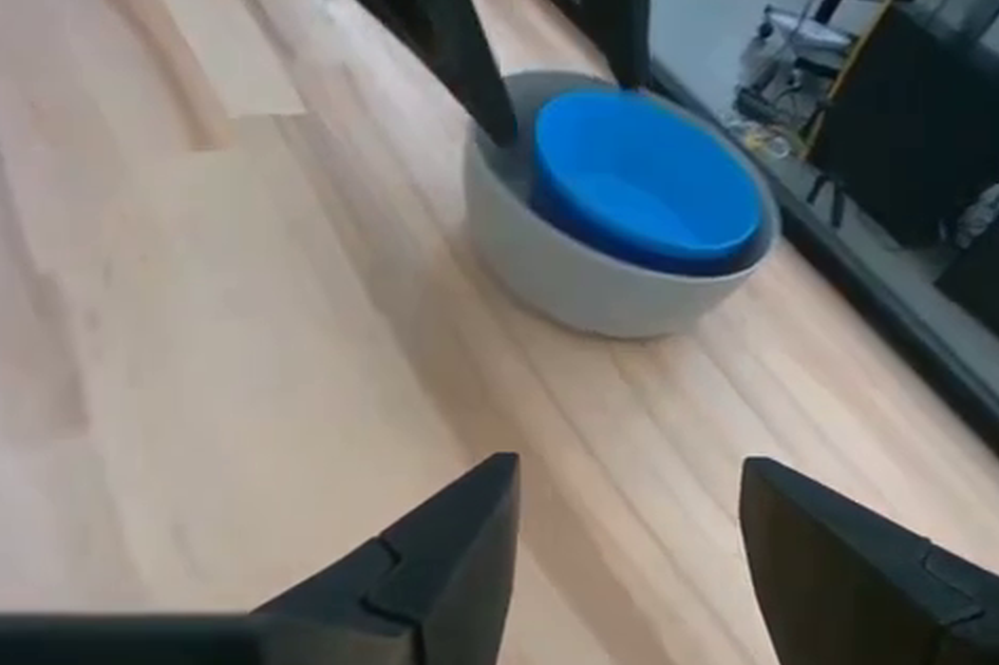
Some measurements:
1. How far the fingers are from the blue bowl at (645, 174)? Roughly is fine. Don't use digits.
Thirty centimetres
